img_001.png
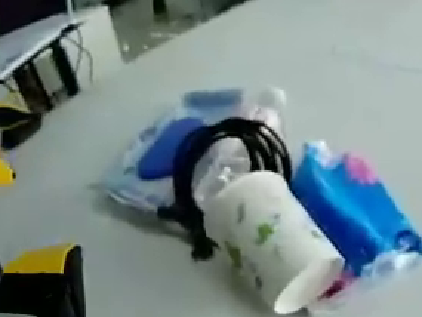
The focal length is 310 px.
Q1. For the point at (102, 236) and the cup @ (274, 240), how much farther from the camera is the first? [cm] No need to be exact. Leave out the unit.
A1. 12

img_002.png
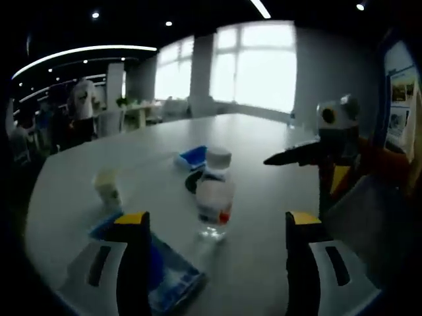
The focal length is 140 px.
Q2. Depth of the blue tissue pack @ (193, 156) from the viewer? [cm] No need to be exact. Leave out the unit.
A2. 50

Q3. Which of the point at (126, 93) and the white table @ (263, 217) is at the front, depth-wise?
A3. white table @ (263, 217)

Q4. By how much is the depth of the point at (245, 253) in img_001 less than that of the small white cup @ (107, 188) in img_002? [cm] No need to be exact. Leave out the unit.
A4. 4

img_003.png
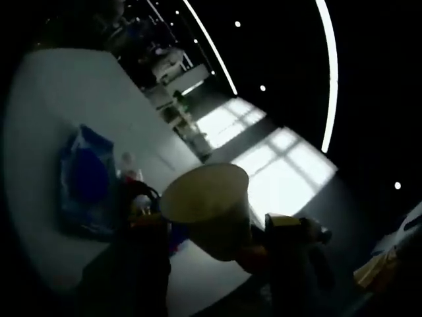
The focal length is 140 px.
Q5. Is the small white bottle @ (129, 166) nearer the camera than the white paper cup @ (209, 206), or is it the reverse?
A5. white paper cup

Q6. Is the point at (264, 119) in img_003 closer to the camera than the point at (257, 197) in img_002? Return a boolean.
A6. false

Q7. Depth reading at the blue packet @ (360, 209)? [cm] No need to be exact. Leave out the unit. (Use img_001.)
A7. 21

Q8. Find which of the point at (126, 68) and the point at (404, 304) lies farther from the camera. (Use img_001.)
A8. point at (126, 68)

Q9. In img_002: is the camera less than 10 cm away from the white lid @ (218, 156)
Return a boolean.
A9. false

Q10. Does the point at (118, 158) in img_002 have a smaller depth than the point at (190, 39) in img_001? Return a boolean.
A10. true

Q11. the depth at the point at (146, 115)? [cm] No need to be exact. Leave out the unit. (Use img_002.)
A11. 321

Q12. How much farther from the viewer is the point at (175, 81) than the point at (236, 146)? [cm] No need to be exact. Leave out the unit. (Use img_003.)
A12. 153

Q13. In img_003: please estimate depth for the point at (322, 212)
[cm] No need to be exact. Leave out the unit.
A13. 170

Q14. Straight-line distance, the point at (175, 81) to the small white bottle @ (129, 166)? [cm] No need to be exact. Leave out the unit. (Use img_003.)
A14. 564

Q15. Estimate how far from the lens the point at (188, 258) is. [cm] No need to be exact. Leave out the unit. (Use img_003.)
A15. 28

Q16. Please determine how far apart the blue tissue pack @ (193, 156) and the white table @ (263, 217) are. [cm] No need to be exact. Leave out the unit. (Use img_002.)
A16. 32

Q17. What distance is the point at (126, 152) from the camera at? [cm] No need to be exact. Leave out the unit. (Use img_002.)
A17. 55

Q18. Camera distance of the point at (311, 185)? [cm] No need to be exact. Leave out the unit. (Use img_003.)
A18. 208

